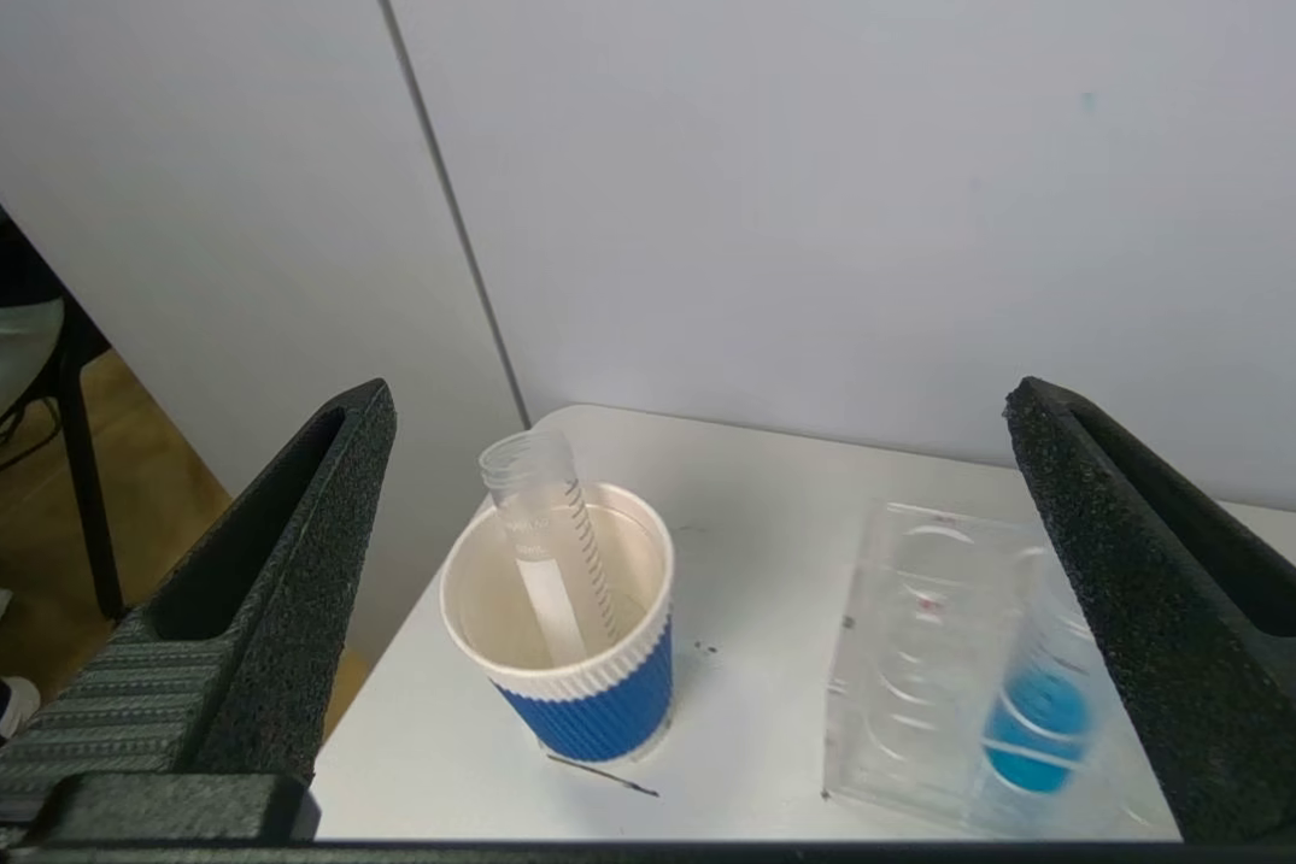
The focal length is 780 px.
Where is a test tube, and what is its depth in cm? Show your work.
Position in the image: (526, 464)
Endpoints: (516, 559), (593, 530)
Size in the image = √((593 − 516)² + (559 − 530)²) = 82 px
Actual size ≈ 3.0 cm
Depth = focal length × actual size / size in the image = 780 × 3.0 / 82 = 28.5 cm
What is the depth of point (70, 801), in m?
0.059
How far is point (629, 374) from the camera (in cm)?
45.4
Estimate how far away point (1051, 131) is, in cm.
27.8
